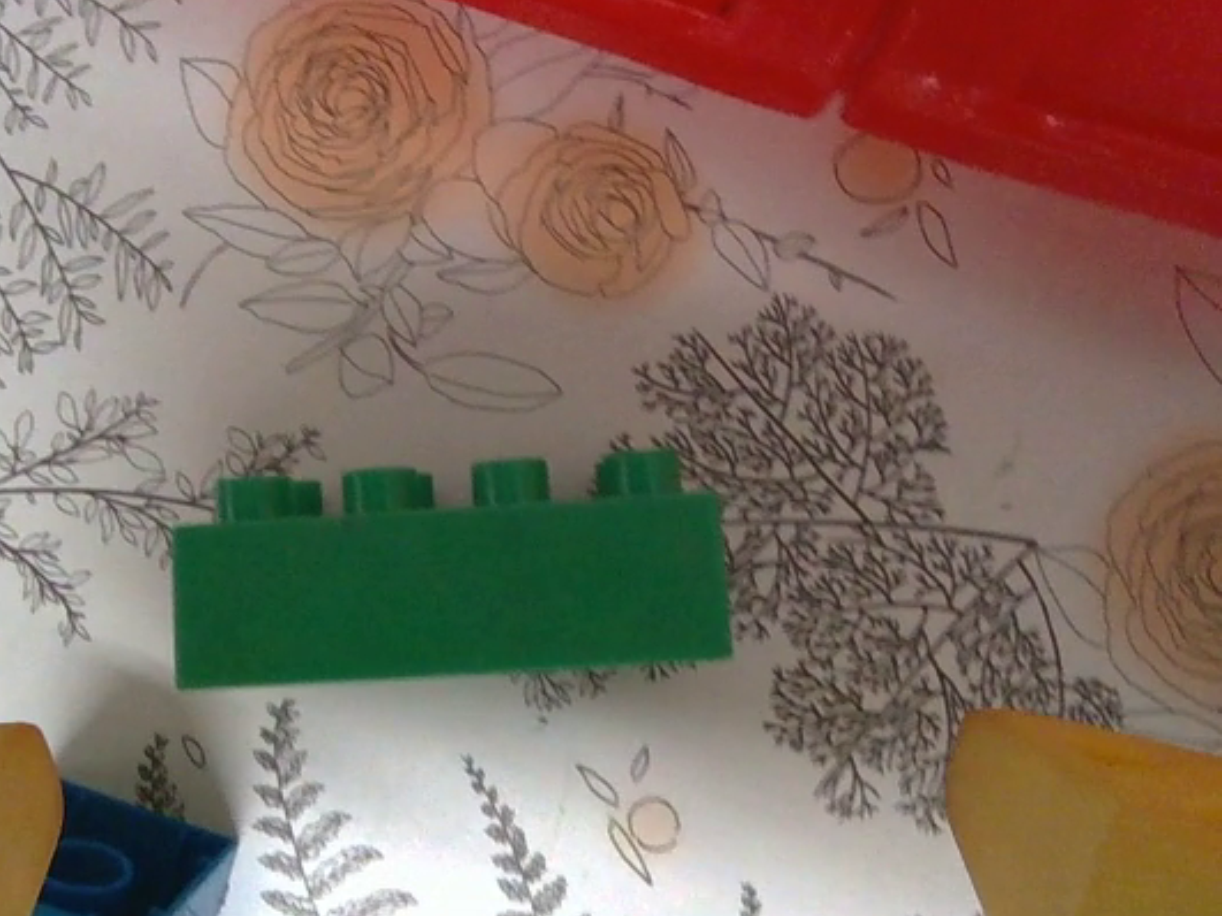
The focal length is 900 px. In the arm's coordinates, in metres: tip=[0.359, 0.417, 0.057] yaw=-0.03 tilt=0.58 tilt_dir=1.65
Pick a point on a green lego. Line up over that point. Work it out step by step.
Green lego: at (401, 588)
Going straight down, the gripper lands at: (519, 699)
Error right in the picture ≈ -0.012 m
Error up in the picture ≈ 0.018 m
Picture right, in the arm's axes = (cos(yaw), sin(yaw)) = (cos(-0.03), sin(-0.03)) = (1.000, -0.030)
Picture up, in the arm's axes = (-sin(yaw), cos(yaw)) = (0.030, 1.000)
Move = error right × picture right + error up × picture up = -0.012 × (1.000, -0.030) + 0.018 × (0.030, 1.000) = (-0.011, 0.018) m
New position = tip + move = (0.359, 0.417) + (-0.011, 0.018) = (0.348, 0.435) m
Distance to move = √((-0.011)² + 0.018²) = 0.021 m
Lined up to begin with (within 0.02 m)? 0.021 ≥ 0.02, so no
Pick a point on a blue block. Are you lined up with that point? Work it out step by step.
Blue block: at (134, 887)
Going straight down, the gripper lands at: (519, 699)
Error right in the picture ≈ -0.049 m
Error up in the picture ≈ -0.020 m
Picture right, in the arm's axes = (cos(yaw), sin(yaw)) = (cos(-0.03), sin(-0.03)) = (1.000, -0.030)
Picture up, in the arm's axes = (-sin(yaw), cos(yaw)) = (0.030, 1.000)
Move = error right × picture right + error up × picture up = -0.049 × (1.000, -0.030) + (-0.020) × (0.030, 1.000) = (-0.050, -0.019) m
New position = tip + move = (0.359, 0.417) + (-0.050, -0.019) = (0.309, 0.398) m
Distance to move = √((-0.050)² + (-0.019)²) = 0.053 m
Lined up (within 0.02 m)? 0.053 ≥ 0.02, so no
